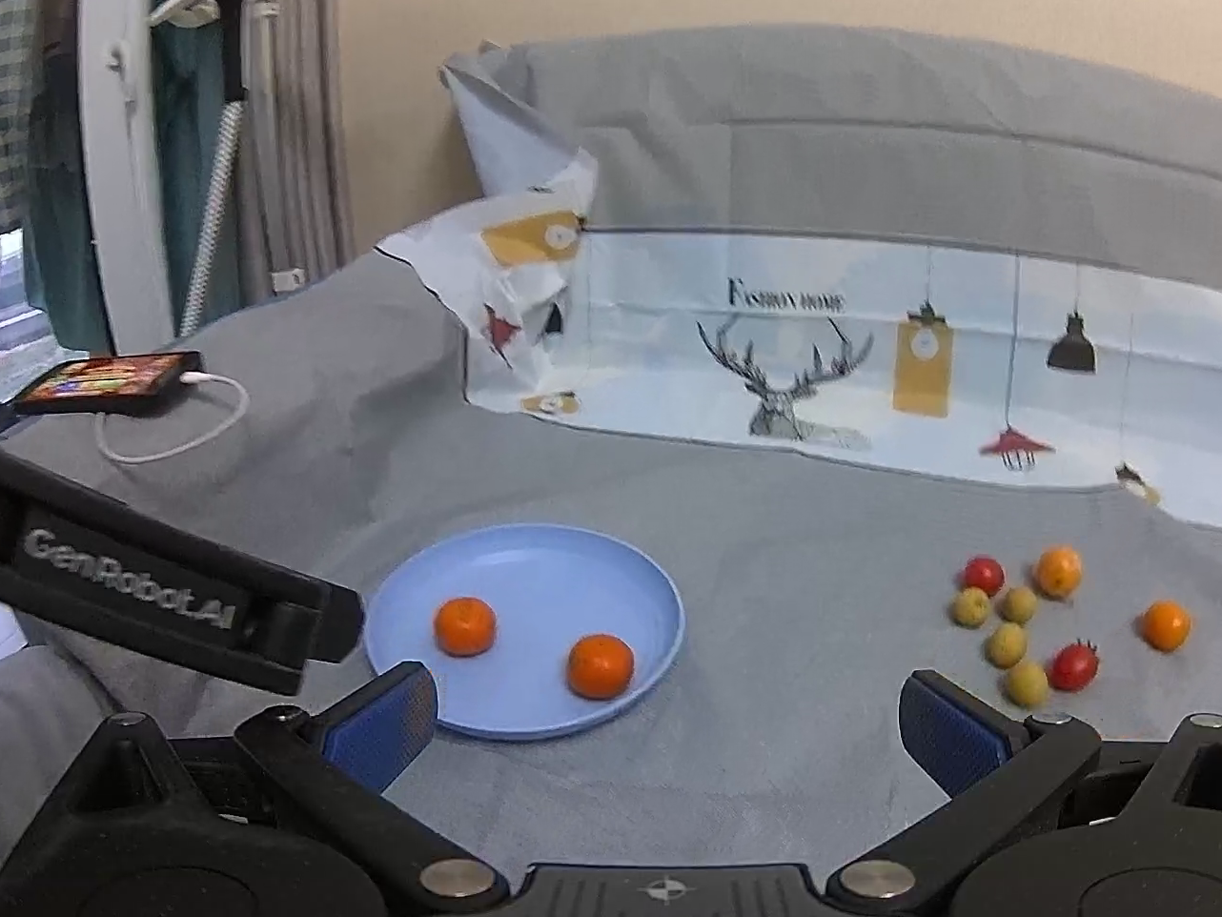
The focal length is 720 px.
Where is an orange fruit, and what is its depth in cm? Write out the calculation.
Pixel: (599, 671)
Endpoints: (566, 666), (633, 666)
Size in pixels = 633 - 566 = 67 px
Physical size ~ 3.8 cm
Distance = focal length * physical size / size in pixels = 720 * 3.8 / 67 = 40.8 cm
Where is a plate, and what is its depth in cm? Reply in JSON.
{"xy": [557, 585], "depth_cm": 47.7}
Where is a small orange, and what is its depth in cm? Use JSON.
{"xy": [1165, 623], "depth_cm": 41.5}
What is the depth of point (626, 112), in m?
0.72
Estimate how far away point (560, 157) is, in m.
0.73
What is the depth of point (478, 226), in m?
0.72
